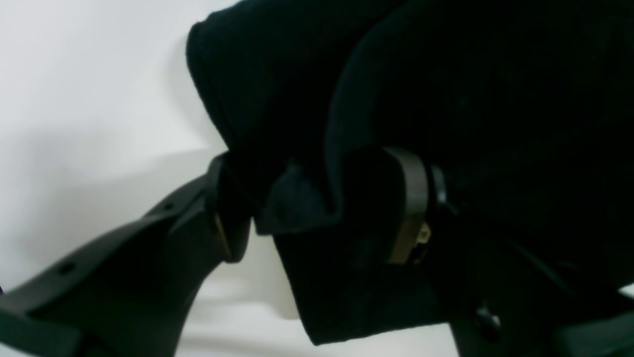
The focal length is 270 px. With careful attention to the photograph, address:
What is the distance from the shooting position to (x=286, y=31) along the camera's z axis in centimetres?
9.8

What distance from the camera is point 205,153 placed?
0.448 feet

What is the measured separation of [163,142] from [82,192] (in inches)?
3.07

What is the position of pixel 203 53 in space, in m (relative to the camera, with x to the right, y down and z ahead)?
(-0.043, -0.046, 0.097)

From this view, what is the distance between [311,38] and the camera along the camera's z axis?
9.9cm

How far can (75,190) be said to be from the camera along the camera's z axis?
16.9cm

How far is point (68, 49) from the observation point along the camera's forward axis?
13.7 cm

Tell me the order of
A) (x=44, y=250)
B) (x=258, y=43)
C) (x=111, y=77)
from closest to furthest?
(x=258, y=43)
(x=111, y=77)
(x=44, y=250)

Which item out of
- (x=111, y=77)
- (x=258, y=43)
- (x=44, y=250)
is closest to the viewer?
(x=258, y=43)

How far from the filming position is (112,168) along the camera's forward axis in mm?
155

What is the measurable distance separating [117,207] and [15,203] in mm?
98

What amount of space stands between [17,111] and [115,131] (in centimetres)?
7.6

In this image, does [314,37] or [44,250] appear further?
[44,250]

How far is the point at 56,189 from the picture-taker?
0.173 m

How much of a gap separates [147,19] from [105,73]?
0.127 feet

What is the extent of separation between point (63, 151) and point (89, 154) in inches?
0.82

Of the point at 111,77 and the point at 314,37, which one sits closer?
the point at 314,37

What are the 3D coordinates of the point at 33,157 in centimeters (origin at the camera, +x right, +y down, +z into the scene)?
(-18.5, -1.5, 16.9)

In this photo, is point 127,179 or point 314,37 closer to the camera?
point 314,37

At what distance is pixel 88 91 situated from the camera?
0.466 ft

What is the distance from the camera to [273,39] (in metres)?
0.098

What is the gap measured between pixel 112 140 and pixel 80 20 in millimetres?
60

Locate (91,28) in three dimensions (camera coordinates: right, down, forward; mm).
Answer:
(-114, -75, 130)
